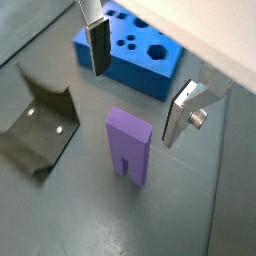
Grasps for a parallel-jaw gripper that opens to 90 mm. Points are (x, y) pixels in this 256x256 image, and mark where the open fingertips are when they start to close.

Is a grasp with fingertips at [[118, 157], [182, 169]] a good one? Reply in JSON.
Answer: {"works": false, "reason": "slips"}

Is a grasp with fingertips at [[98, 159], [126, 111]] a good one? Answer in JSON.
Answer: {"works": true}

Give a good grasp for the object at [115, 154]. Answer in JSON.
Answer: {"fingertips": [[100, 132], [159, 152]]}

